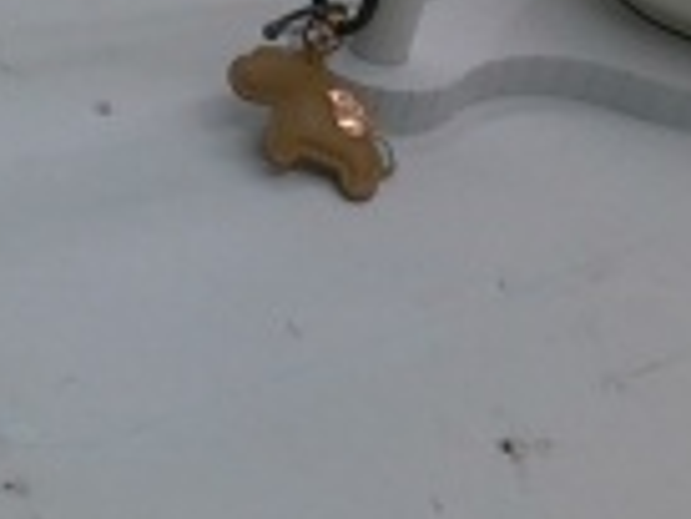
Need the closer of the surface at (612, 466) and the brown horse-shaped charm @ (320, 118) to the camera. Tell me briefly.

Going with the surface at (612, 466).

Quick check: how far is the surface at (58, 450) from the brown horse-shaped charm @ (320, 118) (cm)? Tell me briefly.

About 13.9 centimetres apart.

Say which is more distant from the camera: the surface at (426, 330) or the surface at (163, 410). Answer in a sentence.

The surface at (426, 330) lies farther out.

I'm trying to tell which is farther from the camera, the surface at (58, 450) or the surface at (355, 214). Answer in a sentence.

I'd go with the surface at (355, 214).

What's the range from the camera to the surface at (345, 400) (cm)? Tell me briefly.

Roughly 26.3 centimetres from the viewpoint.

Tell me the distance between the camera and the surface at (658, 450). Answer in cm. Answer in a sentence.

It's roughly 27.7 centimetres from the lens.

